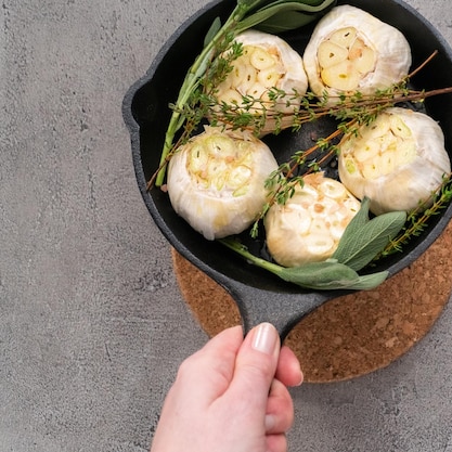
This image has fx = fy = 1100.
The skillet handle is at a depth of 23.7 inches.
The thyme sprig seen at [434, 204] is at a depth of 24.7 inches.
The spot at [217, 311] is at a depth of 28.6 inches.
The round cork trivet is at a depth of 28.3 inches.
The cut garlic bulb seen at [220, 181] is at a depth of 24.5 inches.
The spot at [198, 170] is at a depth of 24.6 inches.
